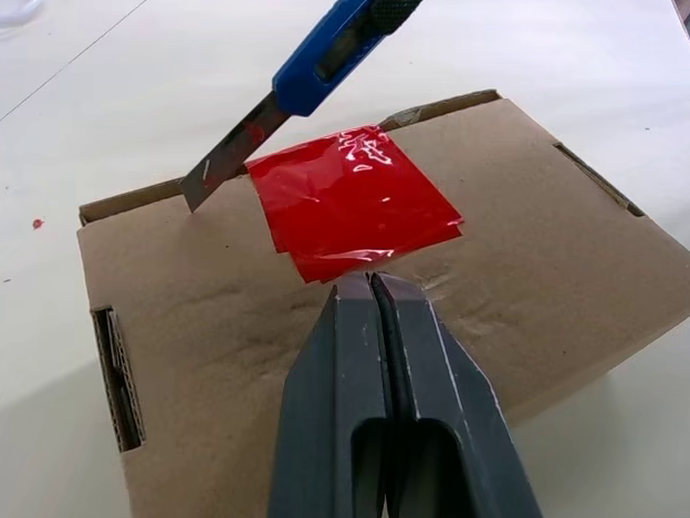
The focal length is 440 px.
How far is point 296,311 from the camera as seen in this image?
4.21 inches

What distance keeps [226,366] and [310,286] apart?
0.029 meters

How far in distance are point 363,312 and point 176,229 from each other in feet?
0.238

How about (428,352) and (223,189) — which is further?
(223,189)

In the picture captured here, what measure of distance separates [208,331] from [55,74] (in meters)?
0.298

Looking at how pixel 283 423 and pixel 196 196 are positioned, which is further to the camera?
pixel 196 196

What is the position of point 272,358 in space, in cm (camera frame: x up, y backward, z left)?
(-2.2, -9.7, 1.6)

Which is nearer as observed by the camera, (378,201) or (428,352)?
(428,352)

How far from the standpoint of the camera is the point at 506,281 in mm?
115

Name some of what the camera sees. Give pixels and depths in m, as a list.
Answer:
- metal blade [226,159]: 0.123 m
- red tape [353,205]: 0.133 m

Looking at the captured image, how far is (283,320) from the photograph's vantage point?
0.344 feet

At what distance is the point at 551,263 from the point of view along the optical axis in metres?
0.119

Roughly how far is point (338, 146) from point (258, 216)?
0.143ft

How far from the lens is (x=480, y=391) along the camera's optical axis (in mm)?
62

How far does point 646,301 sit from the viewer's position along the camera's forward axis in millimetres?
112

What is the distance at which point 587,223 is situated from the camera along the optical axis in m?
0.129

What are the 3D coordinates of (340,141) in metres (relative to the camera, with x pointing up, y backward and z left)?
(0.042, -0.155, 0.002)

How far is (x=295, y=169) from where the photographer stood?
14.4 centimetres
